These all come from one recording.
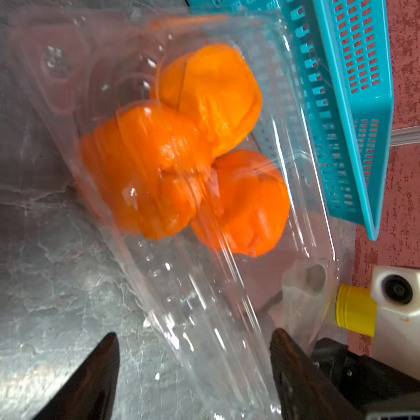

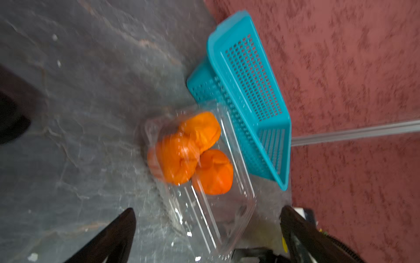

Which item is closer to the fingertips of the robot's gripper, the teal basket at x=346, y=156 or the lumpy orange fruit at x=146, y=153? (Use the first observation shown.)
lumpy orange fruit
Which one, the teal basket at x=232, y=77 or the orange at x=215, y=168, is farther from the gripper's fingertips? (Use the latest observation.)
teal basket
